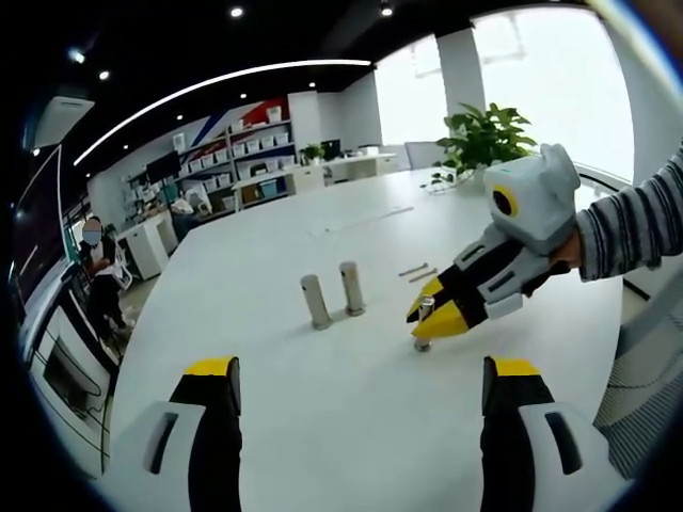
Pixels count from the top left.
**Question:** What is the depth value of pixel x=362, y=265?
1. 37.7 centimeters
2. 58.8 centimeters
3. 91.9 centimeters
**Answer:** 1.

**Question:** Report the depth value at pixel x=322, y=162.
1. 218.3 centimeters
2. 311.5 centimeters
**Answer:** 2.

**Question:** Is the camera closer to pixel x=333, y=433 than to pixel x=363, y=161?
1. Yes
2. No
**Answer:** 1.

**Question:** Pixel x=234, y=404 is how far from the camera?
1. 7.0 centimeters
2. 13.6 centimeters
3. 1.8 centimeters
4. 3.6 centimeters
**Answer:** 1.

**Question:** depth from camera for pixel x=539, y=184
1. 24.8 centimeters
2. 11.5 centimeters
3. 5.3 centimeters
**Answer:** 2.

